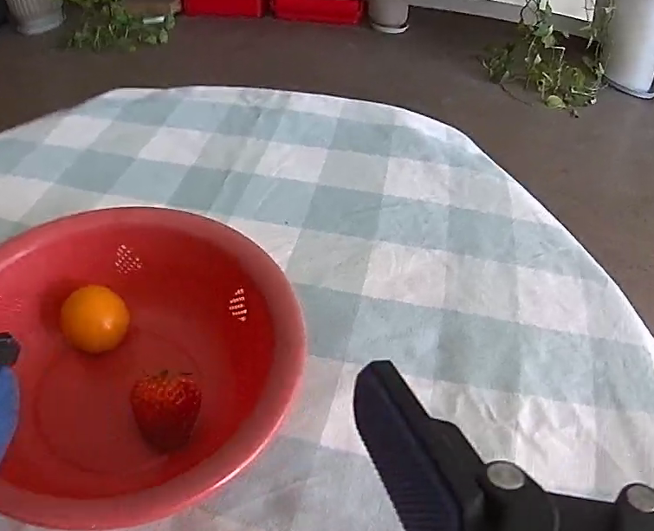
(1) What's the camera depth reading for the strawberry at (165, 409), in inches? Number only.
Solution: 9.4
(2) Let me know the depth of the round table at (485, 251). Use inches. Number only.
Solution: 14.8
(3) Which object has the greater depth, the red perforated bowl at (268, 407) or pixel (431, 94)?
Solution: pixel (431, 94)
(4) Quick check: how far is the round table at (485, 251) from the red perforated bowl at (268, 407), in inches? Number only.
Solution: 8.8
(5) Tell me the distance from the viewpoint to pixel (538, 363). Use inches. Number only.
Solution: 12.2
